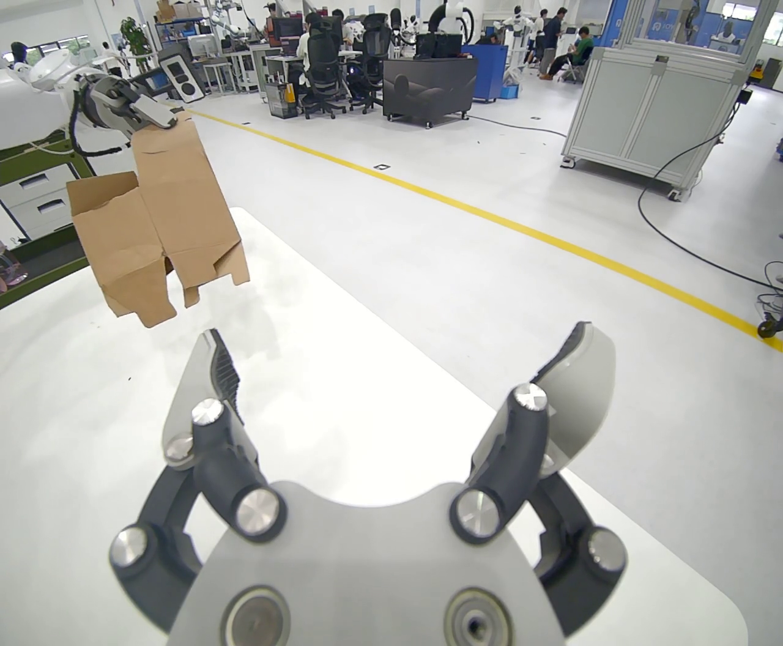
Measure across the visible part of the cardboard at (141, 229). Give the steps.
Physical span ~ 15.7 cm
Edges: (85, 253), (223, 196)
Span in the image = sqrt((223 - 85)**2 + (253 - 196)**2) = 149 px
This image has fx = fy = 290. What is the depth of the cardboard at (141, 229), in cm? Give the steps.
Depth = focal length * physical span / span in the image = 290 * 15.7 / 149 = 30.6 cm
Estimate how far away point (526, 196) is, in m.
2.051
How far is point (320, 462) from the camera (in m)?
0.298
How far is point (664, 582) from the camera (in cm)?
20.9
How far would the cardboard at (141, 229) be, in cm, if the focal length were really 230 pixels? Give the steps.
Depth = focal length * physical span / span in the image = 230 * 15.7 / 149 = 24.2 cm
